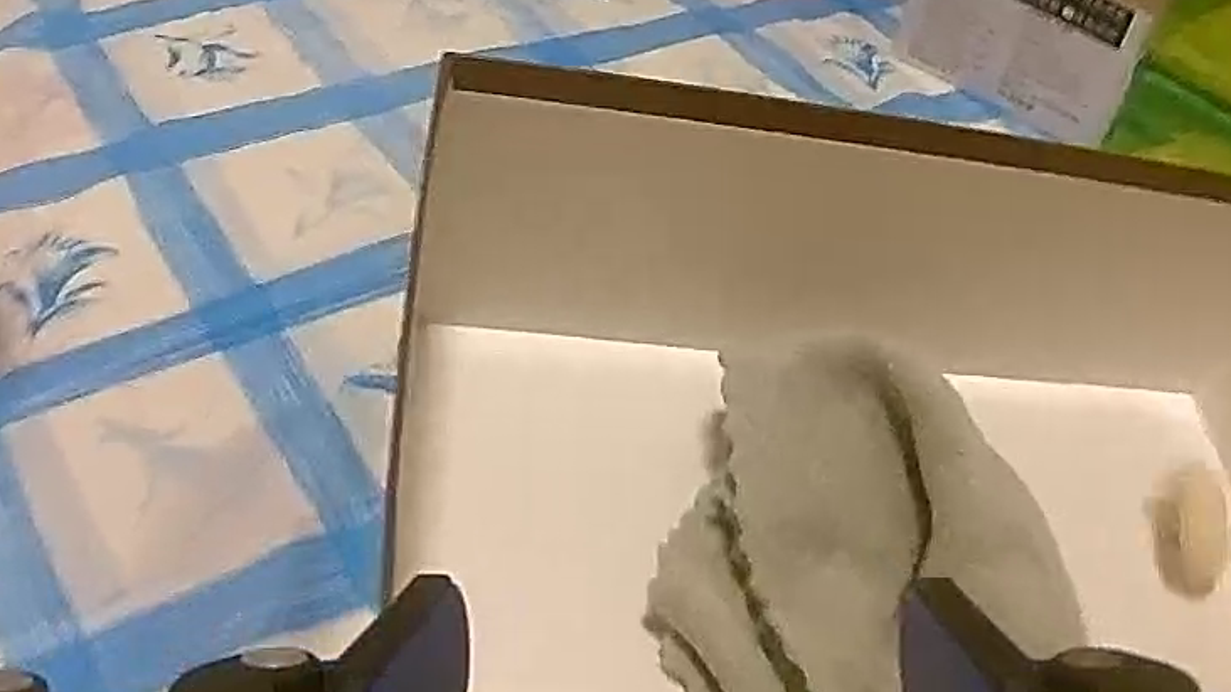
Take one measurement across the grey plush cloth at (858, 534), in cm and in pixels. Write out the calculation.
Actual size ≈ 12.7 cm
Opposite edges: (669, 676), (984, 442)
Size in the image = √((984 − 669)² + (676 − 442)²) = 392 px
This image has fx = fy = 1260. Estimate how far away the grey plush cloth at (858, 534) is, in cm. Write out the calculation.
Depth = focal length × actual size ÷ size in the image = 1260 × 12.7 ÷ 392 = 40.8 cm
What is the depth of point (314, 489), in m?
0.395
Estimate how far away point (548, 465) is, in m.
0.429
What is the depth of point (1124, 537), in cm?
46.3
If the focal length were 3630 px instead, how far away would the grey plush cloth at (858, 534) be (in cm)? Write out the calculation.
Depth = focal length × actual size ÷ size in the image = 3630 × 12.7 ÷ 392 = 117.6 cm
